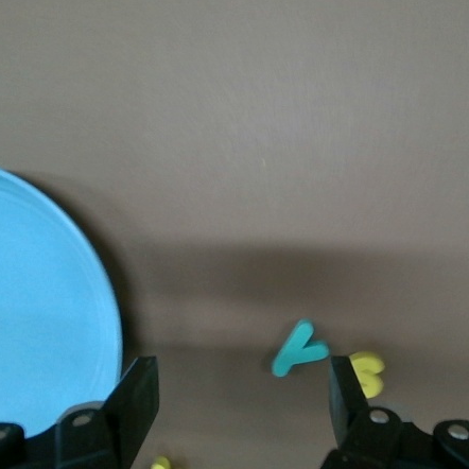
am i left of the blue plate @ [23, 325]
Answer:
no
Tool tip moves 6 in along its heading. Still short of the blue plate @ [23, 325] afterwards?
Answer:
no
